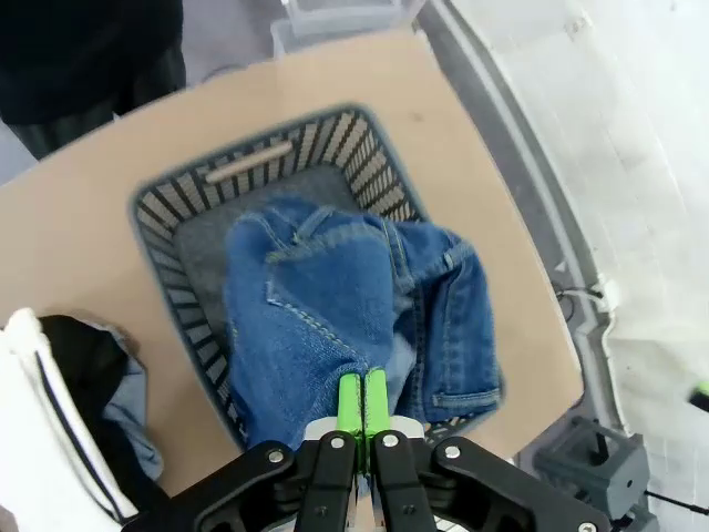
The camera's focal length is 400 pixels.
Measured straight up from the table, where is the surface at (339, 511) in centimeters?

34.3

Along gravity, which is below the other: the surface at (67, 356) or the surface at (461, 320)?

surface at (67, 356)

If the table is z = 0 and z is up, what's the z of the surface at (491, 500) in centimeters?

34.7

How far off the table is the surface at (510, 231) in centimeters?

0.0

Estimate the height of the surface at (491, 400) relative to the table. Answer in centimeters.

13.3

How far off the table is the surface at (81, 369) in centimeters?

7.9

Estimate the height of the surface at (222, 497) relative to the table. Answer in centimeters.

33.4

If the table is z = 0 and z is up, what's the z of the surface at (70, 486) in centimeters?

10.6

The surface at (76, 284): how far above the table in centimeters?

0.0

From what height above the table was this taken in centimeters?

42.3

